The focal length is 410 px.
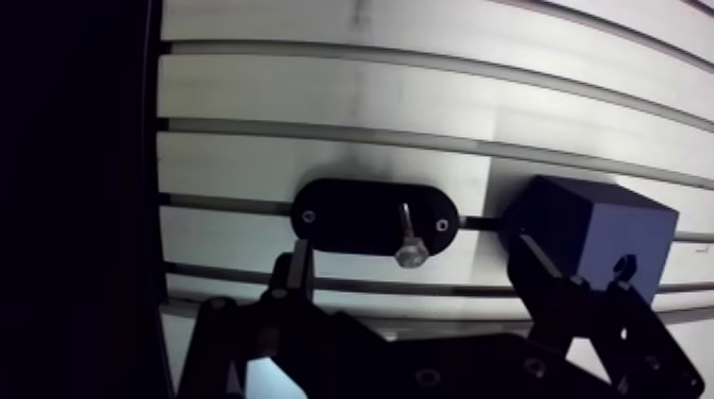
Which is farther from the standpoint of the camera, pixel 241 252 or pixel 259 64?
pixel 241 252

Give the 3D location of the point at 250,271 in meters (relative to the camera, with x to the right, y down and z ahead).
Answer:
(-0.061, 0.045, 0.266)

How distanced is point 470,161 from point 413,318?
11.6cm

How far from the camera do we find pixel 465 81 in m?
0.233

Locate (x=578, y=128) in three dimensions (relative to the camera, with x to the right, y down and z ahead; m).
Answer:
(0.161, -0.051, 0.240)

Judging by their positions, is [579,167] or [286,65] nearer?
[286,65]

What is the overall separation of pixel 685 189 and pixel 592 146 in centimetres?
11.8

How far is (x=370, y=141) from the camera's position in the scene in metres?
0.249

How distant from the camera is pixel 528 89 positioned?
23.4cm

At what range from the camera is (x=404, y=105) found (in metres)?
0.237

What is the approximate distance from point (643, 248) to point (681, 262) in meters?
0.154

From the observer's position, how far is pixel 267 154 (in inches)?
9.67

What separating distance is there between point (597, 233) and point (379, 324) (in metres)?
0.157

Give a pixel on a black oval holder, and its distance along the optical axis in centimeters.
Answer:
(351, 218), 23.8 centimeters

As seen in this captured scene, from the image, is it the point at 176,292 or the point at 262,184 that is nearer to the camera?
the point at 262,184

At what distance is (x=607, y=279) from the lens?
7.63 inches

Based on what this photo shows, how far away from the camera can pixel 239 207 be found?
0.260 meters

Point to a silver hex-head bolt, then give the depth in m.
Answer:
(409, 236), 0.217 m

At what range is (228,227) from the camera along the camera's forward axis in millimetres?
258
